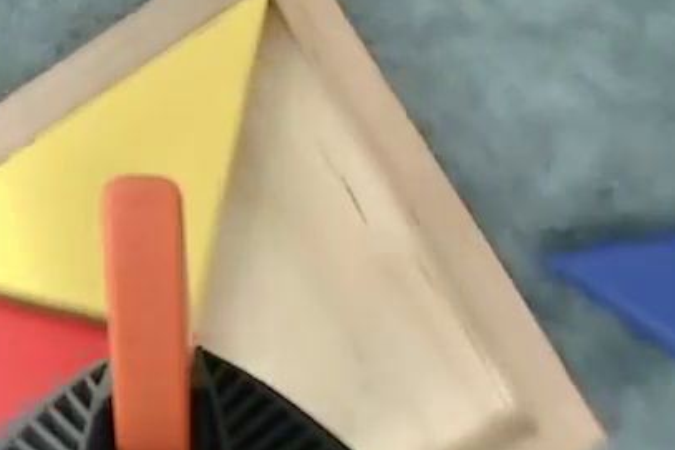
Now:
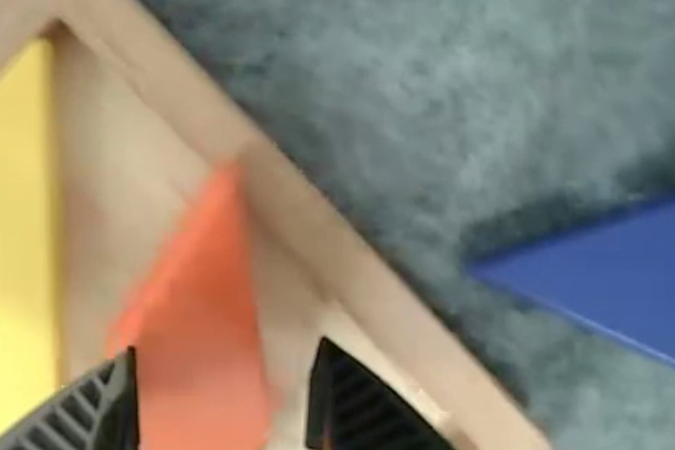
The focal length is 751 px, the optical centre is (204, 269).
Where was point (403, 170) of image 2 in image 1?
[495, 170]
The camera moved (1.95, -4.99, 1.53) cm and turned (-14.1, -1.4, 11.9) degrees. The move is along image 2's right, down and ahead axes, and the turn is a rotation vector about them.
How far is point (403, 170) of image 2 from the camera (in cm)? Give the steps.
Match in image 1: (495, 170)
Lens distortion: small
With the camera's turn undone = (495, 170) rotated by (14.1, 1.4, -11.9) degrees = (490, -97)
Disparity in y = -97 - 170 = -267 px
Pixels from centre = -97 - 269 = -366 px
Depth = (focal length · move down - pixels from centre · move ahead) / disparity = (751 · (-4.99) - (-366) · 1.53) / (-267) = (-3747.49 - (-559.98)) / (-267) = -3187.51 / (-267) = 11.9 cm
